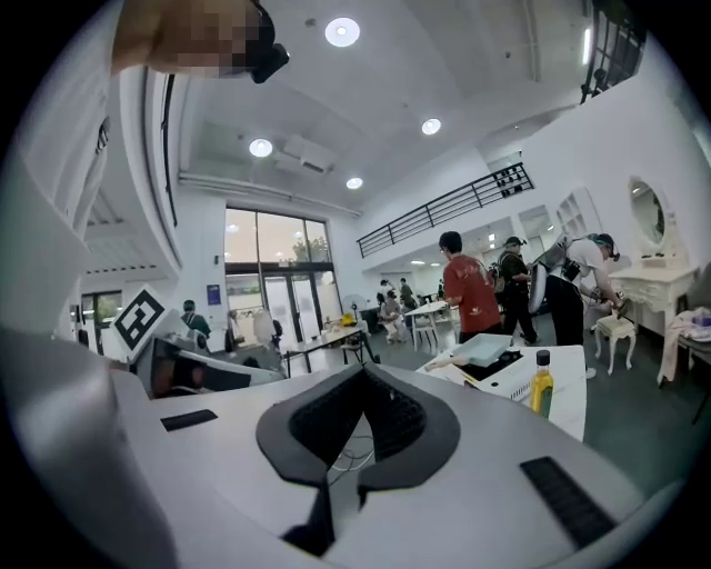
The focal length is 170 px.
The point at (264, 320) and the point at (309, 178): how much farther off is the second one?
A. 0.82 metres
B. 1.44 metres
A.
The point at (211, 315) and the point at (311, 281): how much farther off is the second one?
A. 0.70 metres
B. 2.05 metres
C. 1.20 metres
D. 3.52 metres
B.
Kindly provide the distance between the point at (308, 300) and the point at (490, 329).
A. 7.22 metres
B. 2.84 metres
C. 4.52 metres
C.
How far from the camera would you say the point at (419, 221) is?
A. 4.67 metres
B. 3.06 metres
A.
What's the extra depth of the point at (308, 300) beyond the point at (490, 329)?
A. 0.63 metres
B. 1.14 metres
C. 2.06 metres
D. 3.71 metres
D.
So how far is the point at (311, 281) from the point at (211, 315)?
A. 2.81 metres
B. 10.23 metres
C. 1.47 metres
D. 5.36 metres
A.
